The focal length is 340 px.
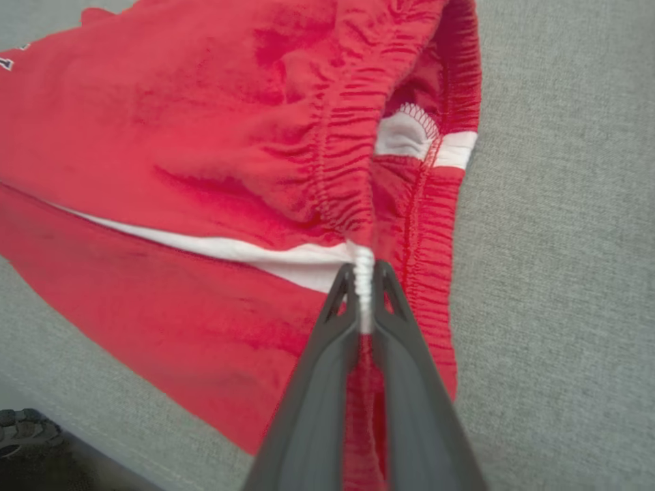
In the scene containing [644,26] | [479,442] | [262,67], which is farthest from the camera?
[644,26]

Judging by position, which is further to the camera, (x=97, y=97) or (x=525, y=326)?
(x=97, y=97)

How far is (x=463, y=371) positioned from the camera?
12.6 cm

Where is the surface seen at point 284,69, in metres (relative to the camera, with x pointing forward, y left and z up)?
(0.139, 0.018, 0.072)

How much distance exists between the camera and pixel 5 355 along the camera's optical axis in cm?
18.4

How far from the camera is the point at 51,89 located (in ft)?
0.533

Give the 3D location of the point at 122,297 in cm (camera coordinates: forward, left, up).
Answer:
(15.0, 8.8, -2.3)

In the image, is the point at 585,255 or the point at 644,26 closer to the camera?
the point at 585,255

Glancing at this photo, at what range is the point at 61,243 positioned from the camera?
16.1cm

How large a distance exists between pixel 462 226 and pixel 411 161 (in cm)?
3.6

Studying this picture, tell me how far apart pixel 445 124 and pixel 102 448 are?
0.214m

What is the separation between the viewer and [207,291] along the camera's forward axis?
0.138m

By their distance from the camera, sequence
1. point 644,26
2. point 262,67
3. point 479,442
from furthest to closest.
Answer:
point 644,26 > point 262,67 > point 479,442

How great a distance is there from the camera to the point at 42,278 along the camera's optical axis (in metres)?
0.168

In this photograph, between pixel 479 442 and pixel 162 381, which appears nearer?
pixel 479 442

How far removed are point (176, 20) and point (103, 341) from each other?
151mm

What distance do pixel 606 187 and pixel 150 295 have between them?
0.657 feet

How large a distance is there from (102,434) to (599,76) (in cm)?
30.0

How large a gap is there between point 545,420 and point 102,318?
184mm

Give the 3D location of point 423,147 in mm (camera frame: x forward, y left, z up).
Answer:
(140, -40, 41)

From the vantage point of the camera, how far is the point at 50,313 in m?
0.178

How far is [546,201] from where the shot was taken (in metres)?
0.139

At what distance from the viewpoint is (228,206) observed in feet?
0.435
